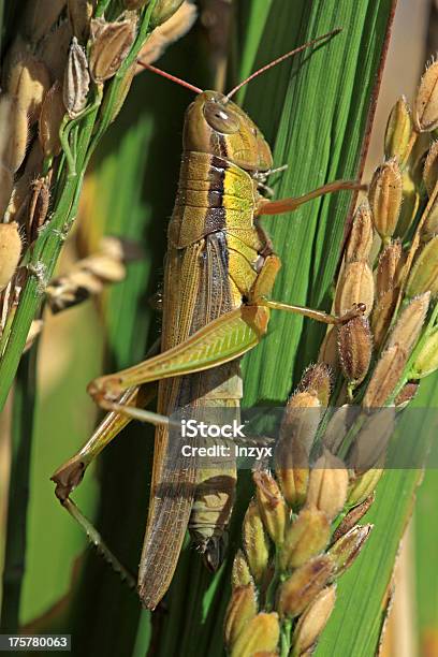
Straight-line distance, the dry brown seed at (256, 542) to the grasshopper at (199, 327): 3.6 cm.
The range from the camera to the grasshopper is 10.8 cm.
The longest side of the grasshopper is approximately 5.2 cm.
